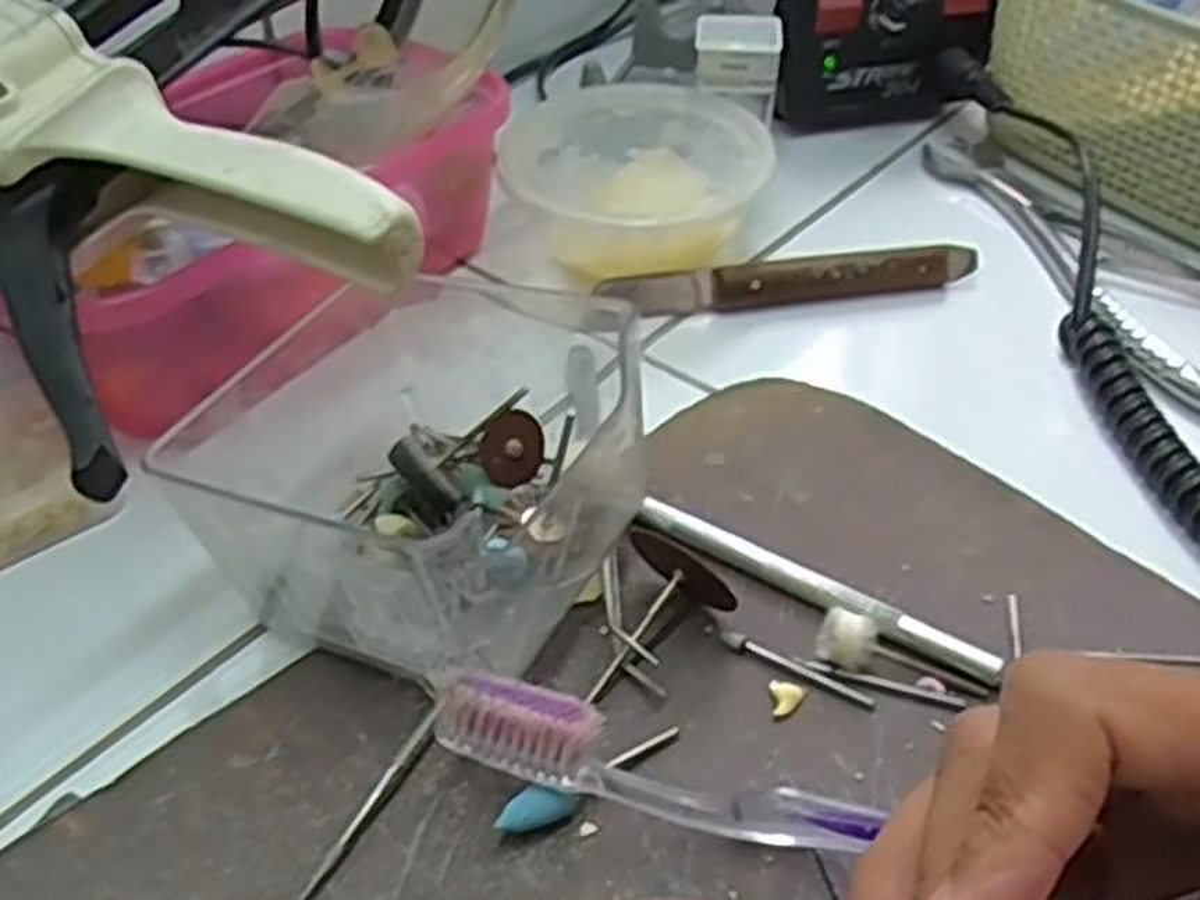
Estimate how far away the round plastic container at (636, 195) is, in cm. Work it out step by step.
Edge pixels: (495, 163), (776, 161)
Real span: about 11.0 cm
Span in the image = sqrt((776 - 495)^2 + (163 - 161)^2) = 281 px
Focal length: about 1100 px
Distance = focal length * real span / span in the image = 1100 * 11.0 / 281 = 43.1 cm
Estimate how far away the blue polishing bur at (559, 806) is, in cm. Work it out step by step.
Edge pixels: (498, 814), (673, 741)
Real span: about 4.4 cm
Span in the image = sqrt((673 - 498)^2 + (814 - 741)^2) = 190 px
Distance = focal length * real span / span in the image = 1100 * 4.4 / 190 = 25.5 cm
